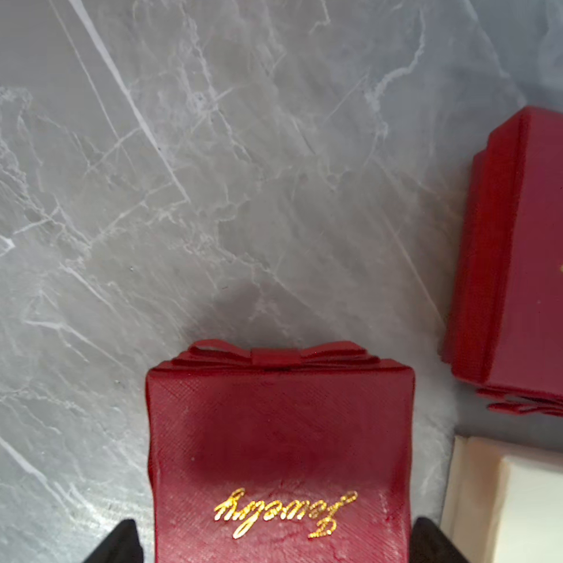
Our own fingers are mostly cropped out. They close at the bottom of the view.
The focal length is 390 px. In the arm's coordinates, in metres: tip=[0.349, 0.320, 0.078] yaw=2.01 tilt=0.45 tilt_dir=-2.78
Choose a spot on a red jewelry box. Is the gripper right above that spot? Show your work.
Red jewelry box: pixel (282, 520)
Going straight down, the gripper lands at: (274, 489)
Offset right in the image ≈ 0.002 m
Offset up in the image ≈ -0.009 m
Image right, in the arm's axes = (cos(yaw), sin(yaw)) = (cos(2.01), sin(2.01)) = (-0.425, 0.905)
Image up, in the arm's axes = (-sin(yaw), cos(yaw)) = (-0.905, -0.425)
Move = offset right × image right + offset up × image up = 0.002 × (-0.425, 0.905) + (-0.009) × (-0.905, -0.425) = (0.007, 0.006) m
Goal = tip + move = (0.349, 0.320) + (0.007, 0.006) = (0.356, 0.326) m
Distance to move = √(0.007² + 0.006²) = 0.009 m
Lined up (within 0.02 m)? 0.009 < 0.02, so yes
